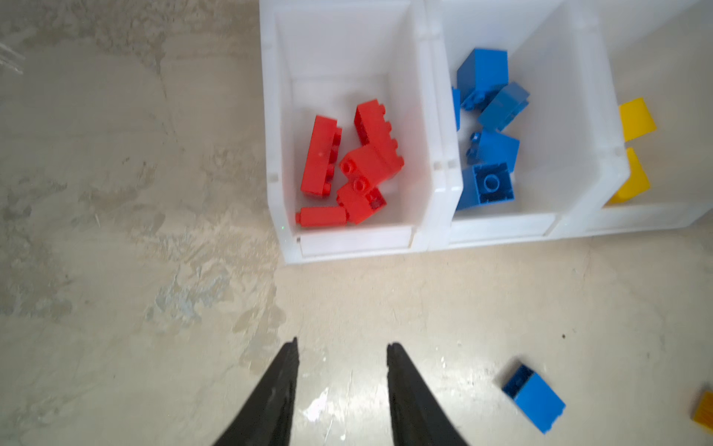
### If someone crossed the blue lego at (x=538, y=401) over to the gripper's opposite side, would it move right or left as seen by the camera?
left

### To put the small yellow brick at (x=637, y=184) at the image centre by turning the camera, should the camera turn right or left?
right

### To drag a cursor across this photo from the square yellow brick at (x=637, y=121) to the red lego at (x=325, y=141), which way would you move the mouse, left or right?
left

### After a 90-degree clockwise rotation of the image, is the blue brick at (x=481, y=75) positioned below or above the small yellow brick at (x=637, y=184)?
above

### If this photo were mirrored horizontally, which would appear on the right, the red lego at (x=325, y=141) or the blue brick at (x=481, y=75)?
the red lego

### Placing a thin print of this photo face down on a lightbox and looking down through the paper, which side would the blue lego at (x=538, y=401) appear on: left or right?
left

